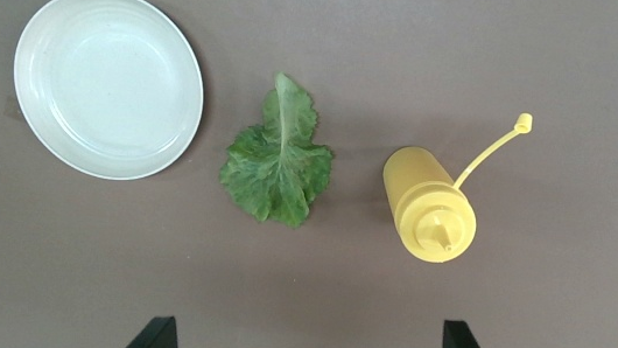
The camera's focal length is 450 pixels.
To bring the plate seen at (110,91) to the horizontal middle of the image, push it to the right.
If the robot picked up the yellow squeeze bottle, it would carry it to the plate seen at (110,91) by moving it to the left in the frame.
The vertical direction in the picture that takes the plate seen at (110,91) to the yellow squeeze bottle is down.
